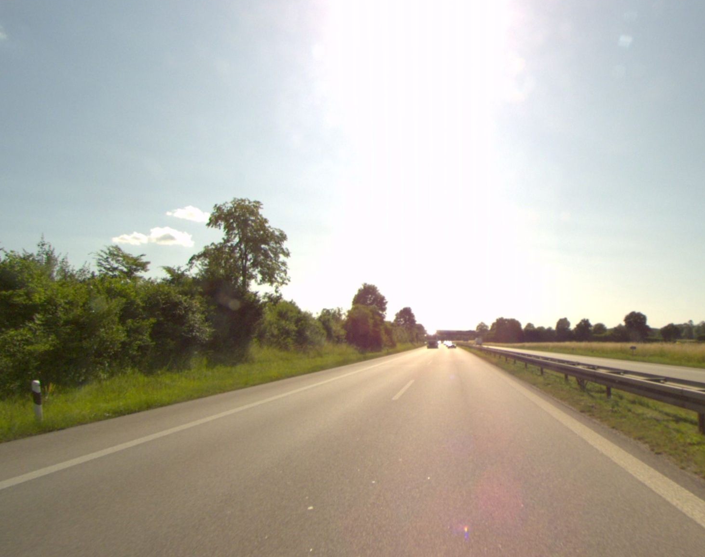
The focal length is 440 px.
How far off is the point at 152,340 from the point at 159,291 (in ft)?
7.99

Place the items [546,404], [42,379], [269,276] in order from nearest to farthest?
[546,404] → [42,379] → [269,276]

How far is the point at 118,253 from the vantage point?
28.9 metres

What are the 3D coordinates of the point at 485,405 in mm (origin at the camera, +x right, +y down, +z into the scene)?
(3271, 3085, 10093)

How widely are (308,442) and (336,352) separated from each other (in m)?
38.6

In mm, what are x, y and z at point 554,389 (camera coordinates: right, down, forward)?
(6109, 3287, 12076)

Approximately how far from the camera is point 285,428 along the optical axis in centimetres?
903

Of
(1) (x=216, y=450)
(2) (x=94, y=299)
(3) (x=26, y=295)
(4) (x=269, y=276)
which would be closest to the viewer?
(1) (x=216, y=450)

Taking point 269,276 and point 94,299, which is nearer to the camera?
point 94,299

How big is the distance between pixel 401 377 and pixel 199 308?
11.3 meters

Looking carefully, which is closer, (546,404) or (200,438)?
(200,438)

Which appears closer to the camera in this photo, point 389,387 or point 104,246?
point 389,387

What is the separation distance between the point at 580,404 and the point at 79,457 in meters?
9.59

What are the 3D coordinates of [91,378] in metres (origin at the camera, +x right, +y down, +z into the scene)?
(-8.40, 3.47, 16.61)

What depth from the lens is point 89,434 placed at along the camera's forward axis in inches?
385

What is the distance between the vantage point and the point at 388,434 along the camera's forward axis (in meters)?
7.68

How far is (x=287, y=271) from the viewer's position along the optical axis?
115 ft

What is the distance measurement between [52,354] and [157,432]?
8.14 metres

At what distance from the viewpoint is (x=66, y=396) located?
48.6ft

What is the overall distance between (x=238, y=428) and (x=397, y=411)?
3406mm

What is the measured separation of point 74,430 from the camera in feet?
33.7

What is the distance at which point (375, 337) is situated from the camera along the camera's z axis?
3116 inches

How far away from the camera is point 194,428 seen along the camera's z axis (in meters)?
9.58
